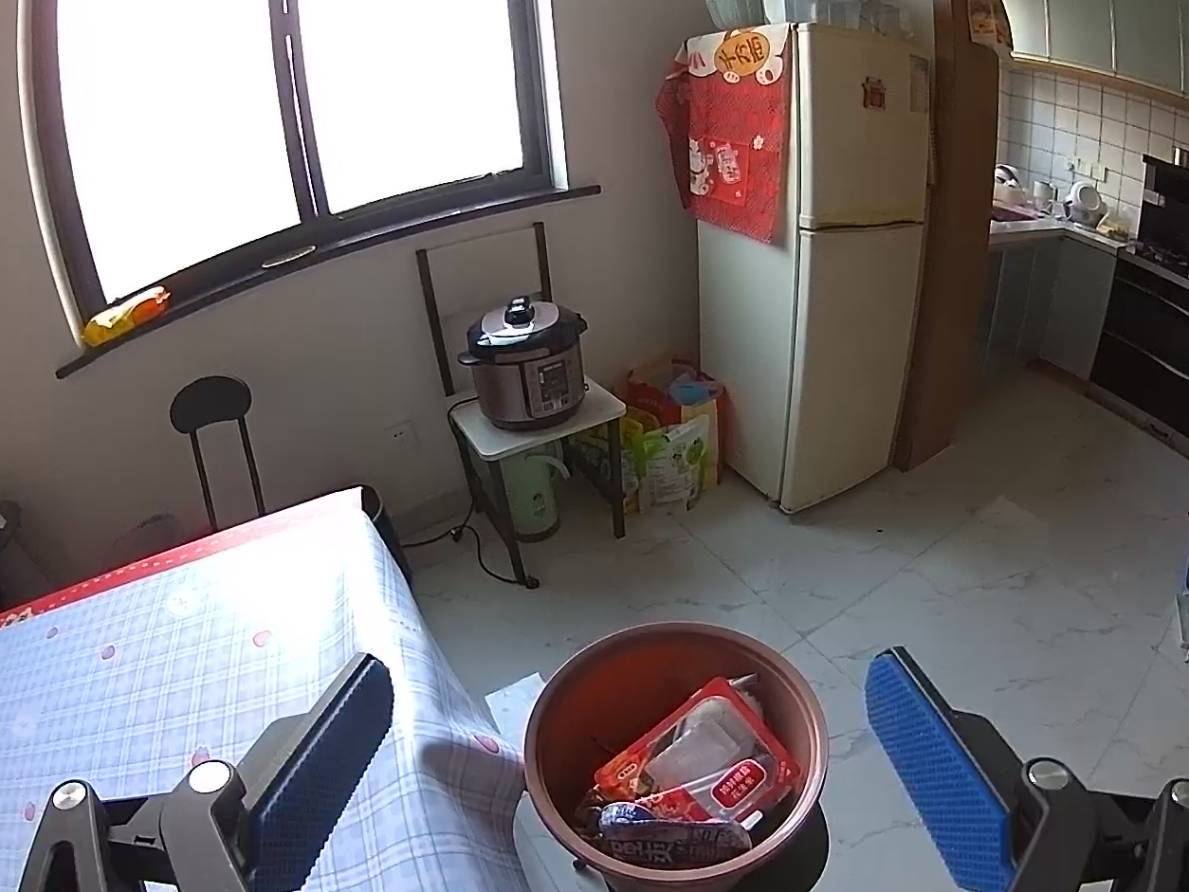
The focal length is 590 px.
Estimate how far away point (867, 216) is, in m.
1.249
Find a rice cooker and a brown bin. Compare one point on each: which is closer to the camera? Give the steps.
Rice cooker: pixel (524, 345), depth ≈ 124.3 cm
Brown bin: pixel (635, 675), depth ≈ 55.9 cm
Depths: 55.9 < 124.3
Closer to the camera: brown bin
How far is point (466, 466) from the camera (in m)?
1.756
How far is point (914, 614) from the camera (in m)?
1.369
